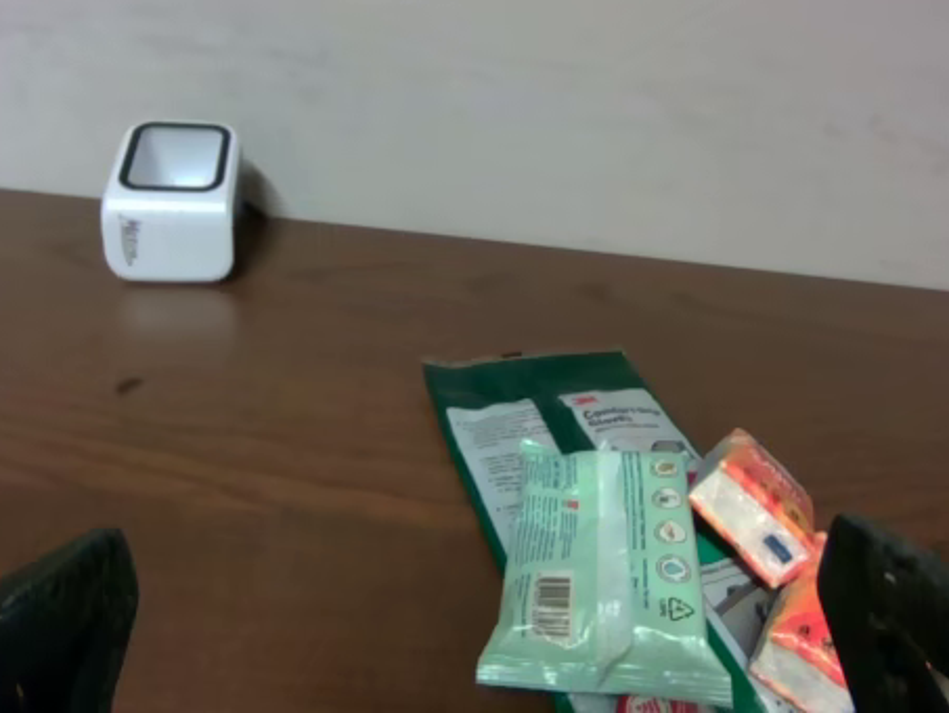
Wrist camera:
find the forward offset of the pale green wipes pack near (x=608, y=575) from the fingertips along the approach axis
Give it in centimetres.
12.5 cm.
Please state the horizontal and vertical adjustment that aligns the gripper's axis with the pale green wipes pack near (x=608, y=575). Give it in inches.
2.1 in right and 4.7 in down.
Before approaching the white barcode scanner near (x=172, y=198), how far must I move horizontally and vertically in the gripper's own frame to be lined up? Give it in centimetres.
20.6 cm left and 3.9 cm down.
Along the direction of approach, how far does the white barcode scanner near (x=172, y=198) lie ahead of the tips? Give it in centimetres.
39.5 cm.
